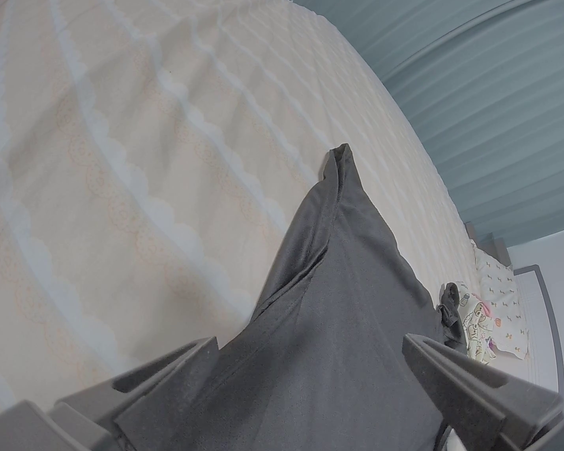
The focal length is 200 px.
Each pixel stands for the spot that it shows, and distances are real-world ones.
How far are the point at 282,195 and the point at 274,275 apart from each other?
7.6 centimetres

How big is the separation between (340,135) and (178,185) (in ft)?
0.860

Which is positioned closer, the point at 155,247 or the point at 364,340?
the point at 155,247

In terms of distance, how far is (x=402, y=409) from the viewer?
179 mm

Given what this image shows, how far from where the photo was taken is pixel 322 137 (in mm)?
272

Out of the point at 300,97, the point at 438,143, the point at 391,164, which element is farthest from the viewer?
the point at 438,143

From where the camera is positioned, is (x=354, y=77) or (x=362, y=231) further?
(x=354, y=77)

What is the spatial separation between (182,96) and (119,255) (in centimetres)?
14.4

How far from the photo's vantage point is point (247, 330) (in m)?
0.126

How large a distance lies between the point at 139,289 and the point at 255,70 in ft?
0.923

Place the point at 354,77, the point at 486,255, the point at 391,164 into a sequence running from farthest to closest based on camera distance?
the point at 486,255, the point at 354,77, the point at 391,164

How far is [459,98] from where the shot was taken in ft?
2.826

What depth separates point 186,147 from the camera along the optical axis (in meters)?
0.151

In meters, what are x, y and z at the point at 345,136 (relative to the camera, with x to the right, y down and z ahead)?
(0.102, -0.150, 0.317)

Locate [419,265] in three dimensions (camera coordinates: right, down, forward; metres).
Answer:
(0.260, 0.075, 0.332)

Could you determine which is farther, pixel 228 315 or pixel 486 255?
pixel 486 255

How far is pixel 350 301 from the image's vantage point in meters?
0.193

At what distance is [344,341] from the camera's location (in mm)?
171

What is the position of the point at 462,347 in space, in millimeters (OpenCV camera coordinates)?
(385, 264, 292)

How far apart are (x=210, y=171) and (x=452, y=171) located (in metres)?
1.613

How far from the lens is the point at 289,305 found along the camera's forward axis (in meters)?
0.152

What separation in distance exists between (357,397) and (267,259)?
0.548 feet

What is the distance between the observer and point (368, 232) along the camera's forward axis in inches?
9.45
